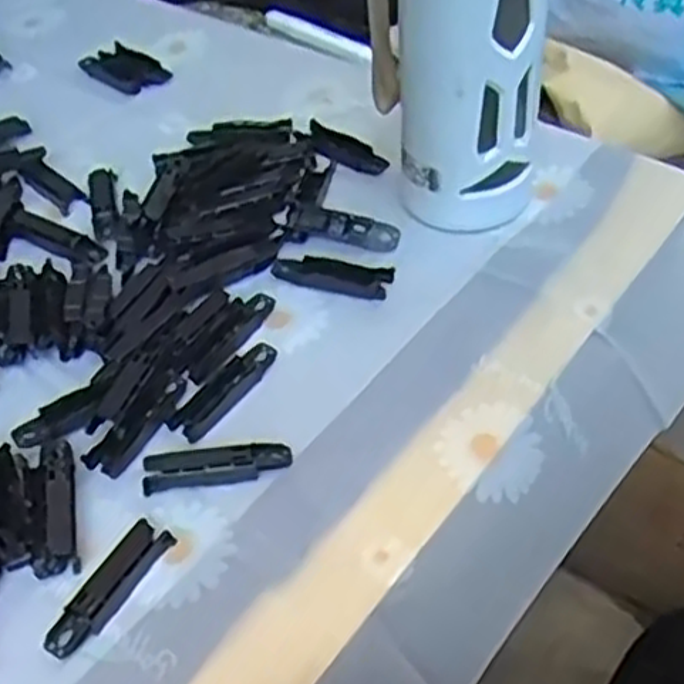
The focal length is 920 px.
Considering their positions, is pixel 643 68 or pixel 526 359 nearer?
pixel 526 359

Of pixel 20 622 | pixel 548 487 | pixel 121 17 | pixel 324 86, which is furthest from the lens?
pixel 121 17

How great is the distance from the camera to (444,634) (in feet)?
1.218

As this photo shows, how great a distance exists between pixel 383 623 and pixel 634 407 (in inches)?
6.76

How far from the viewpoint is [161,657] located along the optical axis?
0.352 m

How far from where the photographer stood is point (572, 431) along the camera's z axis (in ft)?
1.394

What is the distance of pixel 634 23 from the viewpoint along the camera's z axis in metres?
0.687

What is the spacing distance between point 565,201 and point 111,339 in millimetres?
255

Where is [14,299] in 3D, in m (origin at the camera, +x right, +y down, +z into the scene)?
(-0.166, -0.022, 0.465)

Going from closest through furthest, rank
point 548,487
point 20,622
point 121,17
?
point 20,622
point 548,487
point 121,17

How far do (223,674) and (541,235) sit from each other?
11.06 inches

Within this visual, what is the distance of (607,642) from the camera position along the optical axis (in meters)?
0.899

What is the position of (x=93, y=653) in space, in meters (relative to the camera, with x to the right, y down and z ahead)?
(-0.098, 0.122, 0.356)

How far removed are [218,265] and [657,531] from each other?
20.24 inches

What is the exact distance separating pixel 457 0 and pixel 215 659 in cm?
30.1

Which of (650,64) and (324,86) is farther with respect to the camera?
(650,64)

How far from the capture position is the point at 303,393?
1.429 feet

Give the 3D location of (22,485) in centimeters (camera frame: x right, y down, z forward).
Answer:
(-14.2, 6.4, 40.4)

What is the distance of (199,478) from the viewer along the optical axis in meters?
0.397

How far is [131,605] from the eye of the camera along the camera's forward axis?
0.369m

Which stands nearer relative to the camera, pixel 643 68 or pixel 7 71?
pixel 7 71

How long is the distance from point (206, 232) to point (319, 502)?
0.184 metres

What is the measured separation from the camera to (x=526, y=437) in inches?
16.27
